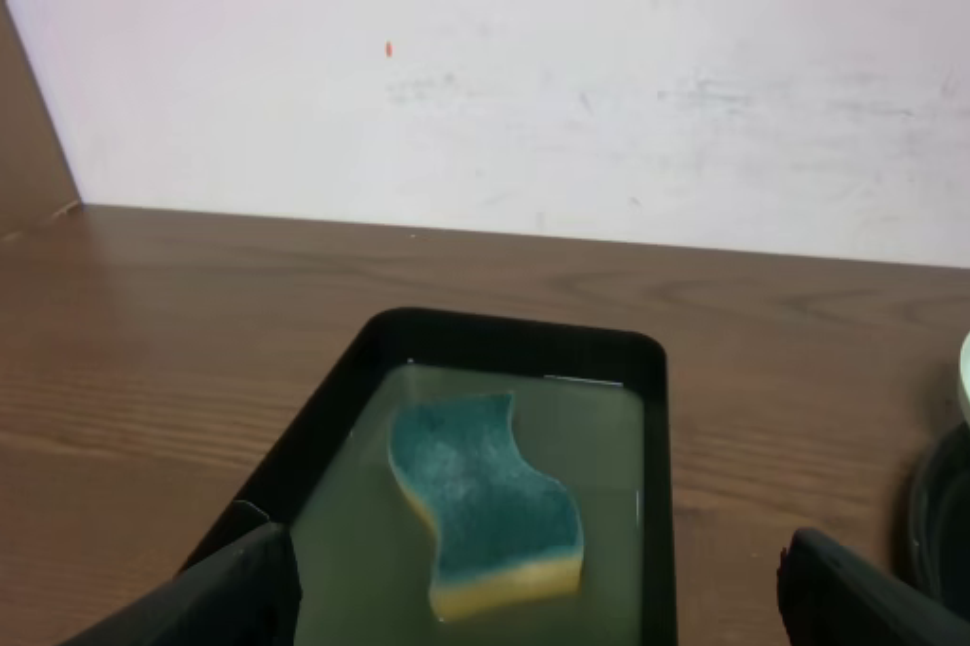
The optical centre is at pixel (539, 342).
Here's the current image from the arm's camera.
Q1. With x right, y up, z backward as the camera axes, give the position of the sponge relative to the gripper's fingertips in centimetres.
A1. (-2.0, -4.1, -17.9)

